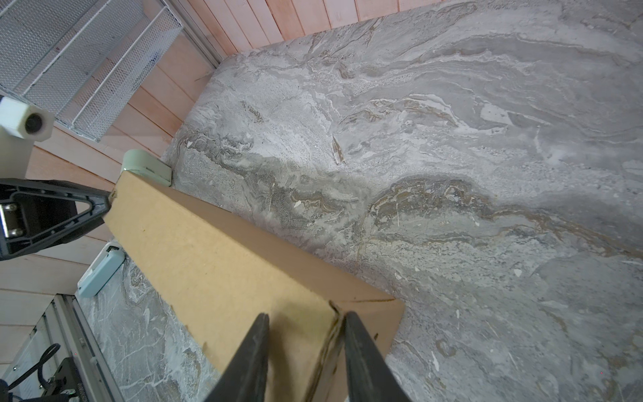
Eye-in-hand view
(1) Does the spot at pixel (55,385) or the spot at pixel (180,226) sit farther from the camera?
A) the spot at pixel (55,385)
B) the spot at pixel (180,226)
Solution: A
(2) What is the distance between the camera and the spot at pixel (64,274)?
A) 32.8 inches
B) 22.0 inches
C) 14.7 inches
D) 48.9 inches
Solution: B
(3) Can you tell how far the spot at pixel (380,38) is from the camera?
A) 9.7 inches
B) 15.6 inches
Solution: B
